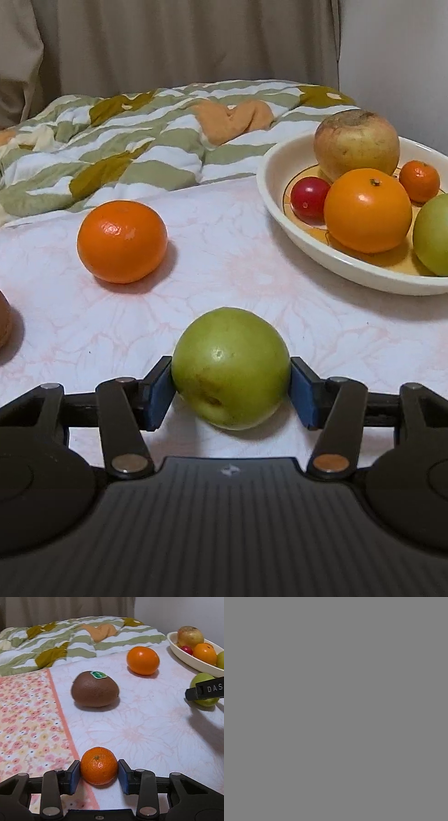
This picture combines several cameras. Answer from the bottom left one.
Question: What's the camera's distance to the green sticker at (98, 675)?
Answer: About 209 millimetres

Question: Does the large orange at (142, 660) or the curtain at (23, 597) sit farther from the camera?
Answer: The curtain

Question: Given the cream oval bowl at (183, 656) and the small mandarin at (98, 765), return the one closer to the camera.
Answer: The small mandarin

Question: dist the large orange at (142, 660) to point (58, 663)?
Answer: About 403 millimetres

Question: Point (124, 807) closer than 100 millimetres to the lens? Answer yes or no.
Answer: No

